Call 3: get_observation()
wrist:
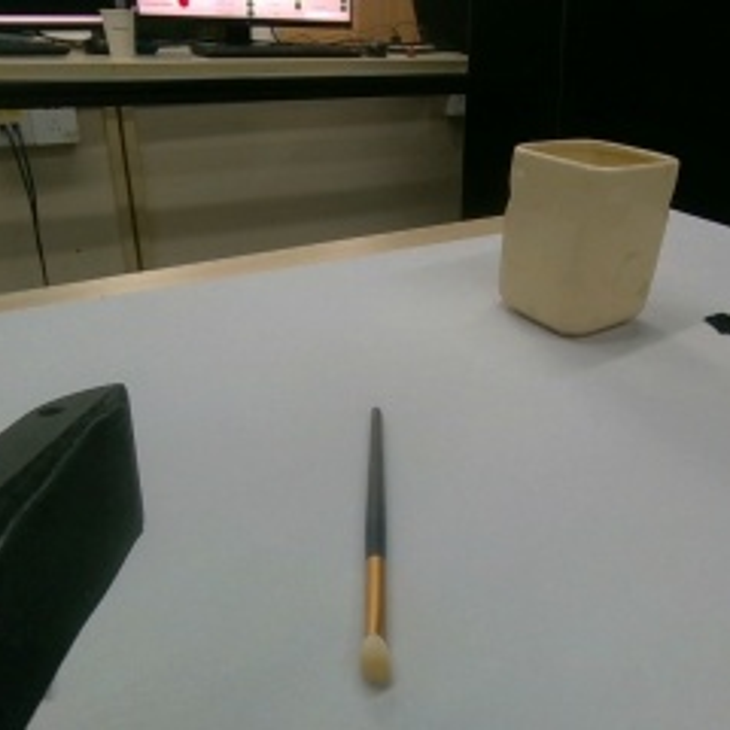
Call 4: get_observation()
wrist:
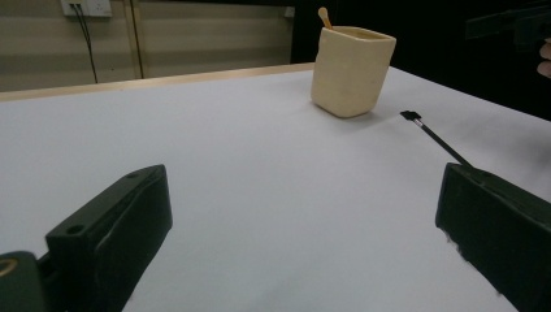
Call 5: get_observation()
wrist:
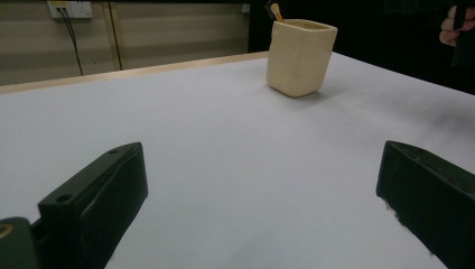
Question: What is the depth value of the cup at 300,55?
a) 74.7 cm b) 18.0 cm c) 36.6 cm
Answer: c

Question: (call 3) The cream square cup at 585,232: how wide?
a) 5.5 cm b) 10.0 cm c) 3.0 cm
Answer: b

